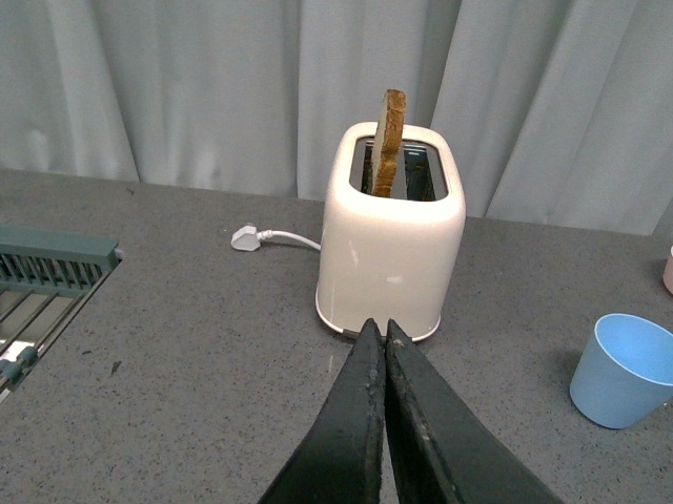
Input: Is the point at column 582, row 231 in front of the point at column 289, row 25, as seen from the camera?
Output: no
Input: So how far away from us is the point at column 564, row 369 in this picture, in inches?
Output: I'd estimate 16.9 inches.
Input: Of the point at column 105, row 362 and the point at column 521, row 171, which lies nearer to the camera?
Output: The point at column 105, row 362 is in front.
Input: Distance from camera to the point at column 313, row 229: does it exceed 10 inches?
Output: yes
